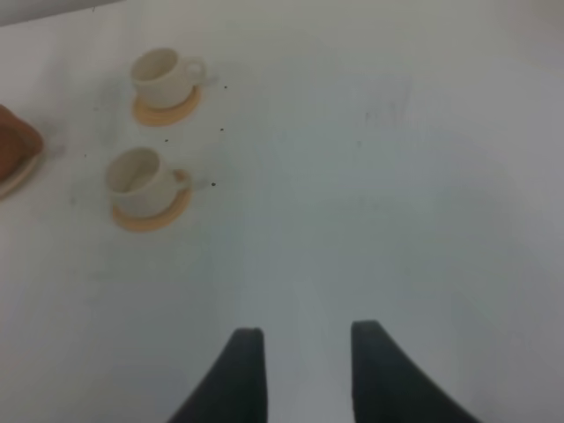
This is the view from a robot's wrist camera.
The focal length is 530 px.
fingers to the coaster near (129, 224) forward along the approach axis = 29.8 cm
the coaster near (129, 224) side-to-side offset relative to the gripper = left: 12.5 cm
